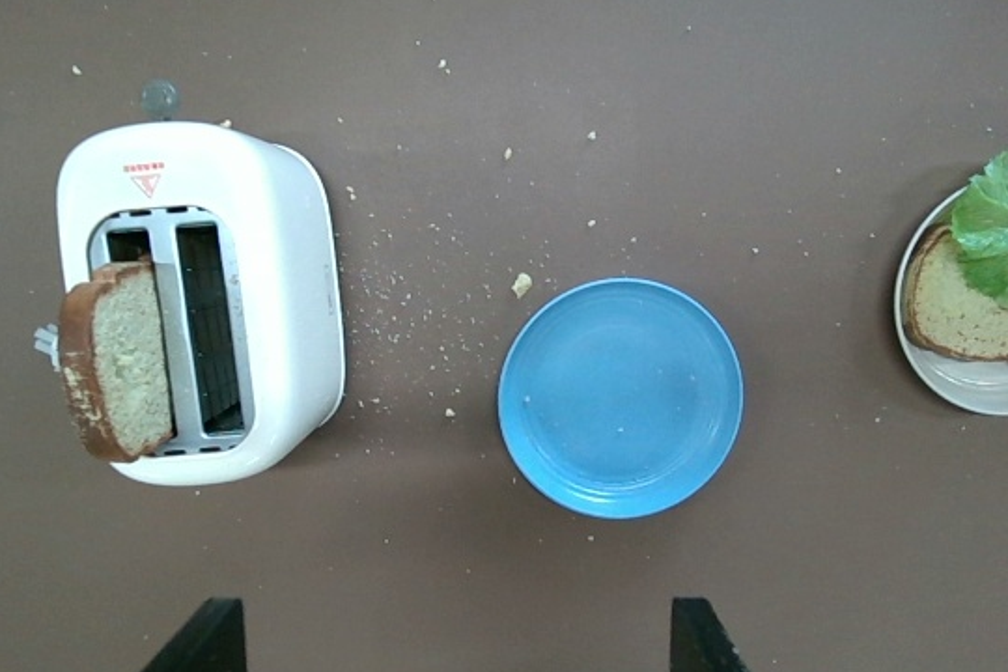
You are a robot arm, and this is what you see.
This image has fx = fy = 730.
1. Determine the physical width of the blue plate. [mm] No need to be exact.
198 millimetres
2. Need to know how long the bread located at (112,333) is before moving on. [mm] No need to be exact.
106 millimetres
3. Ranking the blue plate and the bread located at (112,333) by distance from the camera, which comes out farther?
the blue plate
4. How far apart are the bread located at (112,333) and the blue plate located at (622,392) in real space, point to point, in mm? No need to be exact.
378 millimetres
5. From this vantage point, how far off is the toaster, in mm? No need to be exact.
421 millimetres
